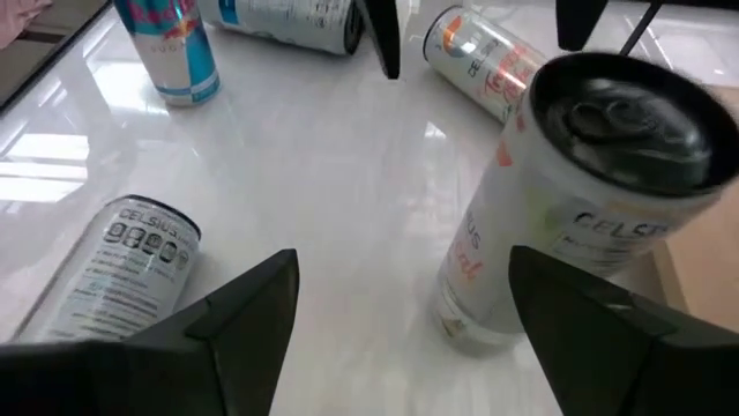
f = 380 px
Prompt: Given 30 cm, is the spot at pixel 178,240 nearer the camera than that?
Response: Yes

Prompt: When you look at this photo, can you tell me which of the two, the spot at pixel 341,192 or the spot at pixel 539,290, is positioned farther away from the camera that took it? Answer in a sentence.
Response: The spot at pixel 341,192 is more distant.

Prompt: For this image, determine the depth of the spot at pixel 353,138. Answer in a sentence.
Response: It's about 30.3 cm away.

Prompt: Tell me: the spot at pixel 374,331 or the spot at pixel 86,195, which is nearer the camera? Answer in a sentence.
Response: The spot at pixel 374,331 is closer to the camera.

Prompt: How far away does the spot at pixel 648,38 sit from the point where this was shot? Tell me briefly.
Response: Close to 40.3 cm.

